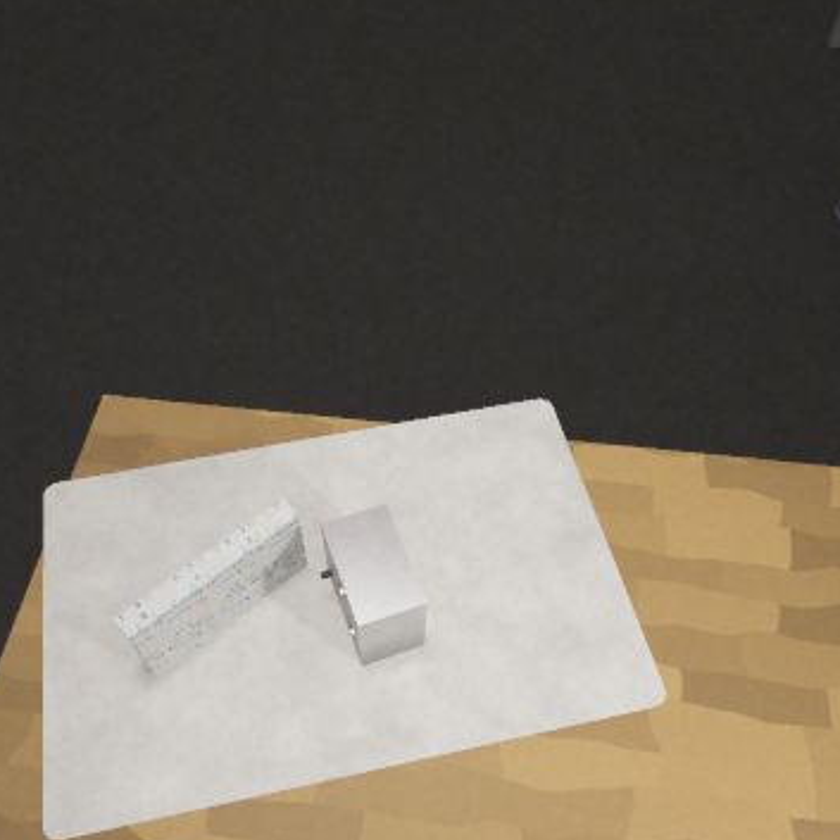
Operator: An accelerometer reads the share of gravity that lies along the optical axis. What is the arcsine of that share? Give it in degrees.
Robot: 53°
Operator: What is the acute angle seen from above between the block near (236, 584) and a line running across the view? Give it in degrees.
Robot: 43°
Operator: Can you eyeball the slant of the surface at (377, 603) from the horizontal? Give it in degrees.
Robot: 1°
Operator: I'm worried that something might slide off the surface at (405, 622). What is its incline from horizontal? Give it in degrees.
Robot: 89°
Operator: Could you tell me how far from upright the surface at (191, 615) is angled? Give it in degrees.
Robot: 0°
